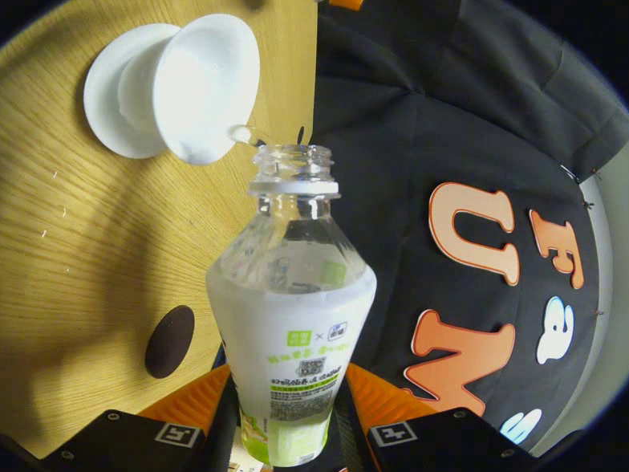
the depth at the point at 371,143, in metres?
About 0.578 m.
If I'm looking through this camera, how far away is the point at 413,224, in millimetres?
About 520 mm.
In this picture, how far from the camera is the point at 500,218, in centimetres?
About 52.0 cm.
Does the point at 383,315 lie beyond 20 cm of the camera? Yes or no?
Yes.
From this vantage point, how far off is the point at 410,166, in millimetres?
About 562 mm.
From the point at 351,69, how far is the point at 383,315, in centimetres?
About 70.2 cm.
